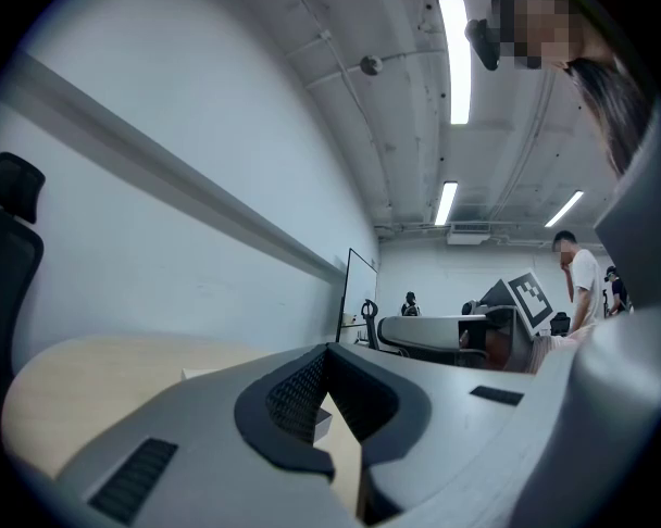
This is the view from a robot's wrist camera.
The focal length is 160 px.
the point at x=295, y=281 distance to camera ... 144 centimeters
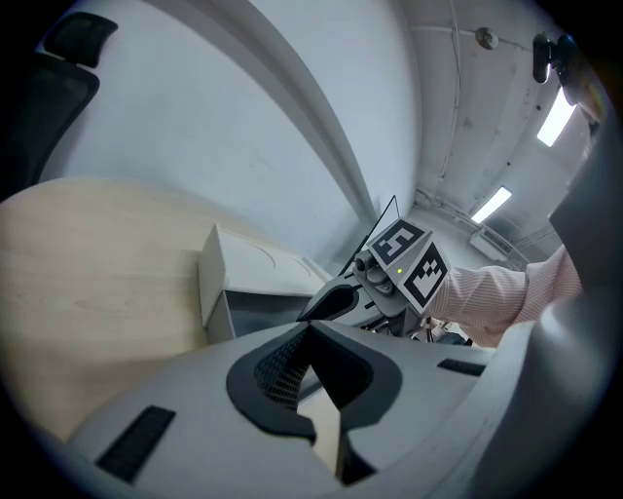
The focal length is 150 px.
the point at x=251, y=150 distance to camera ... 61 centimeters
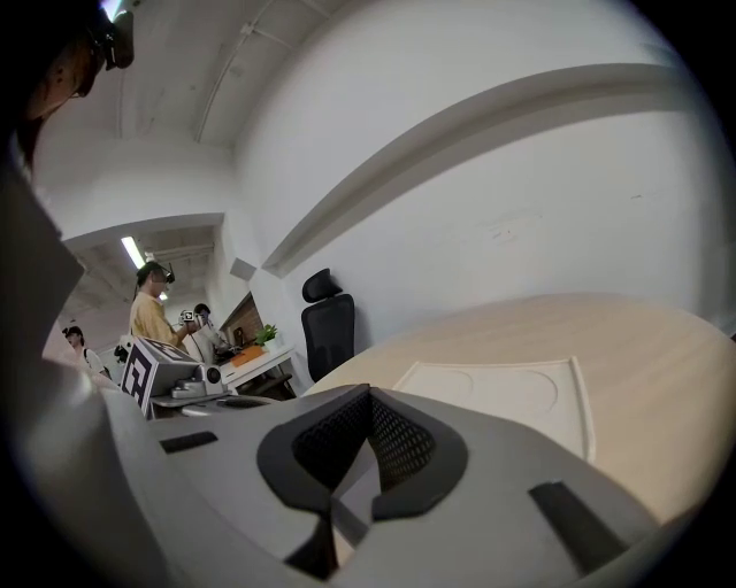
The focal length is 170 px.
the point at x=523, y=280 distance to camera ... 54 centimeters
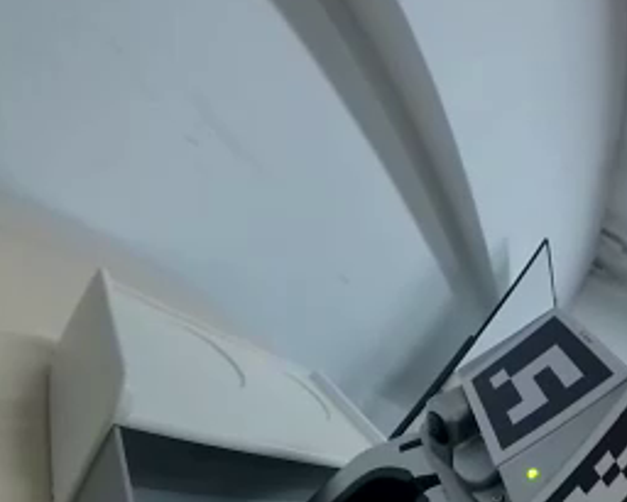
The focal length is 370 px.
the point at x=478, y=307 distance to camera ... 218 centimeters
